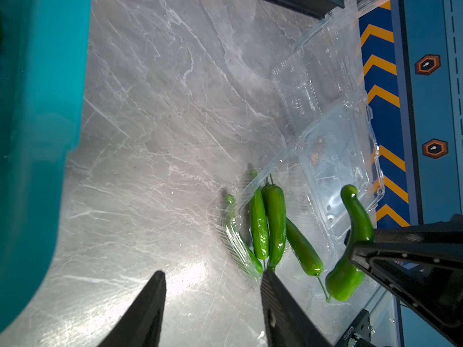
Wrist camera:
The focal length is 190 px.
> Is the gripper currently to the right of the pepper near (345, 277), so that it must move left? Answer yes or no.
no
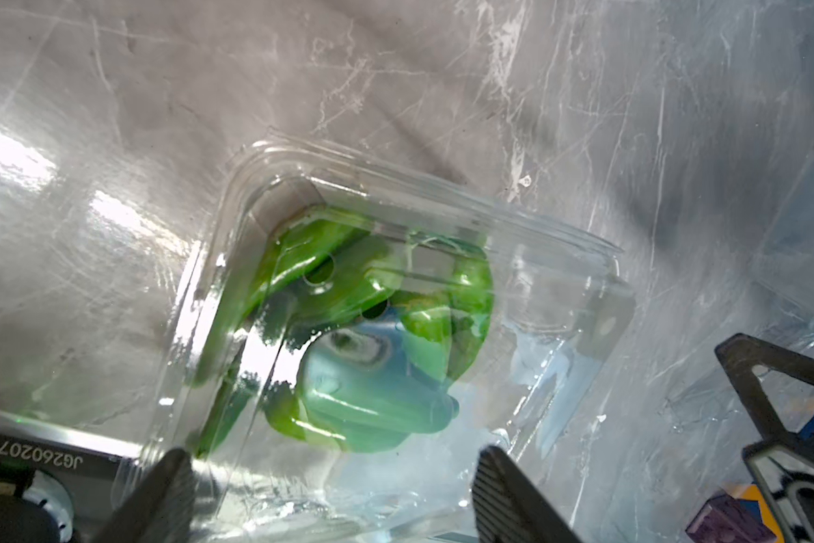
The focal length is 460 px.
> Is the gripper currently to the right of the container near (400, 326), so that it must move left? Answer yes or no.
no
